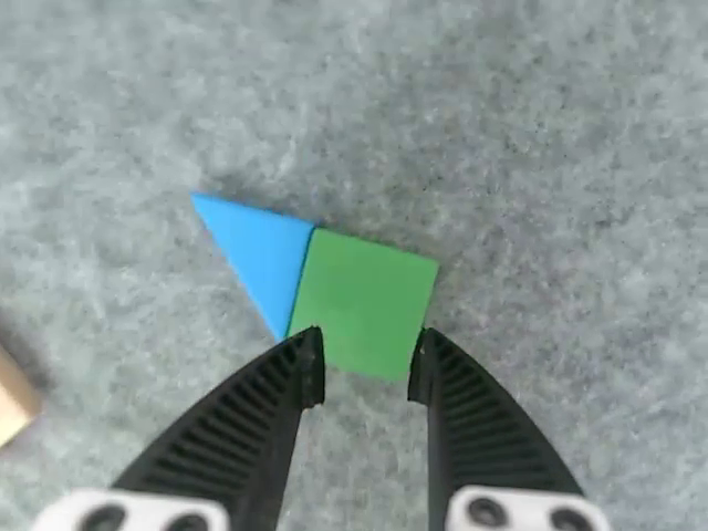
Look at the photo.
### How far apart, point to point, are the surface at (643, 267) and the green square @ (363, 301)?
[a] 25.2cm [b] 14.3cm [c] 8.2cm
[c] 8.2cm

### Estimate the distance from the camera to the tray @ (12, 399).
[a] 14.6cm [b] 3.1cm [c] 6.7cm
[a] 14.6cm

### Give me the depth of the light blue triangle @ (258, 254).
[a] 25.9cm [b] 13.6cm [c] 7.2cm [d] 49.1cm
[b] 13.6cm

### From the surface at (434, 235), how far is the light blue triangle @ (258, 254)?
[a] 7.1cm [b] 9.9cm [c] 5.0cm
[c] 5.0cm

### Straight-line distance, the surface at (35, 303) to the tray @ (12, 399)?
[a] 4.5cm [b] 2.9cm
[b] 2.9cm

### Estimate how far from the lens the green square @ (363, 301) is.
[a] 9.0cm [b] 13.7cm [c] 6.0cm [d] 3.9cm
[b] 13.7cm

